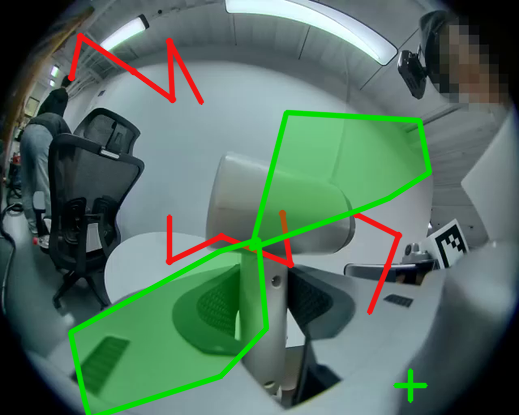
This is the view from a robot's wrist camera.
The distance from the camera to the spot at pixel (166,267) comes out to 30 cm.
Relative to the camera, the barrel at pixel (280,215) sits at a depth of 8 cm.
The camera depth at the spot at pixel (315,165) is 73 cm.
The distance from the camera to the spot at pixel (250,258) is 9 cm.
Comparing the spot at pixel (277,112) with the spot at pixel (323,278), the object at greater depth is the spot at pixel (277,112).
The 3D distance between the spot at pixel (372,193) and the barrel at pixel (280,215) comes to 110 cm.
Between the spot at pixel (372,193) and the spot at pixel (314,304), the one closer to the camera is the spot at pixel (314,304).
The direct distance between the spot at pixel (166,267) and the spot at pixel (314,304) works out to 42 cm.
